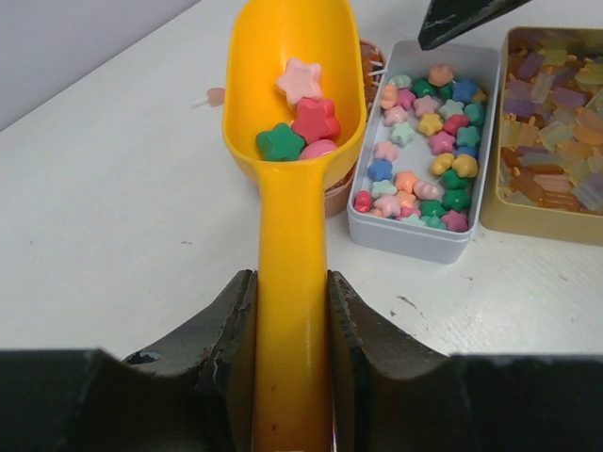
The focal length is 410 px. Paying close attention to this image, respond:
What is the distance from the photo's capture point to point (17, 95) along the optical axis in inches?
19.48

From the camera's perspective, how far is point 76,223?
43.4cm

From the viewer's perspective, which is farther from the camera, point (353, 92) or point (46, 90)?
point (46, 90)

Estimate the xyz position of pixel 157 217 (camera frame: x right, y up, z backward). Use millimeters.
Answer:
(-148, 8, -421)

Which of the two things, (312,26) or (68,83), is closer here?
(312,26)

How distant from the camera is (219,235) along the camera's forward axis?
401 millimetres

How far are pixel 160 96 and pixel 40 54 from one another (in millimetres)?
146

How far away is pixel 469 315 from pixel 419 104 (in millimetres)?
209

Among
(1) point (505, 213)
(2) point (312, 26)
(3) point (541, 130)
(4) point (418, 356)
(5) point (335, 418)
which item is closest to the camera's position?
(4) point (418, 356)

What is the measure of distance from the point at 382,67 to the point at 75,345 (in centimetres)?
38.9

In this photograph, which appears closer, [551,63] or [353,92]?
[353,92]

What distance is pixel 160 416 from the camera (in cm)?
4.7

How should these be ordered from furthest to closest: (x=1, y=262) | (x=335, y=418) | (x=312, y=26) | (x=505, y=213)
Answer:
(x=1, y=262) > (x=505, y=213) > (x=312, y=26) > (x=335, y=418)

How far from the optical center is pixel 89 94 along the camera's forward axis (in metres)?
0.51

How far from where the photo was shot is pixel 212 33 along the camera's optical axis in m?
0.52

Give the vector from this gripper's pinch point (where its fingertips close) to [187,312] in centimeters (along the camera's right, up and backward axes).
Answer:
(-10.2, -5.9, -22.6)

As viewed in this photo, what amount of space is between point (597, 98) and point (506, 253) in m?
0.17

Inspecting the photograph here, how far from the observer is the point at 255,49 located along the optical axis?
19.7cm

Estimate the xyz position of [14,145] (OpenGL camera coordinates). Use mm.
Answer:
(-354, 99, -498)

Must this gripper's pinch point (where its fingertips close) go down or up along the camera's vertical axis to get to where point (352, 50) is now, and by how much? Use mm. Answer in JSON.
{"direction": "up", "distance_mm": 98}

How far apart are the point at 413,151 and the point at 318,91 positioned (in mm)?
227

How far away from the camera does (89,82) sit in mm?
522

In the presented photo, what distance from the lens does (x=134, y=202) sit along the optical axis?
1.423ft

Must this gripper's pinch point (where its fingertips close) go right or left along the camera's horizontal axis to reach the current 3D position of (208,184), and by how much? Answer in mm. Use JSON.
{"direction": "left", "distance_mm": 95}

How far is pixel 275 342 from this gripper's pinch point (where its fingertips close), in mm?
36

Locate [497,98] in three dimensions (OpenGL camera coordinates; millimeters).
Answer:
(170, 111, -356)

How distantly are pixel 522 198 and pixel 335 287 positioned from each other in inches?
11.55
